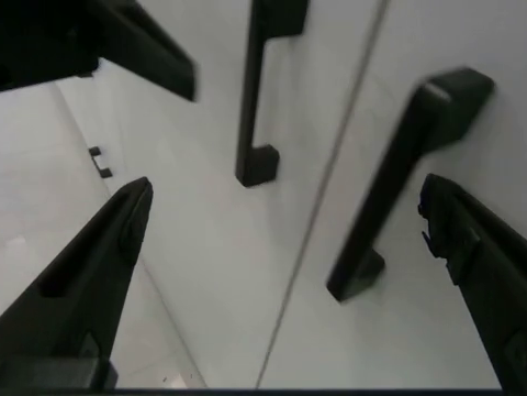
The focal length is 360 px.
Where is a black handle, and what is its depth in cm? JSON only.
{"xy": [448, 99], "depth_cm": 7.6}
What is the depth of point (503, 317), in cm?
7.8
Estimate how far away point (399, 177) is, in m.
0.090
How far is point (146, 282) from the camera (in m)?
0.779
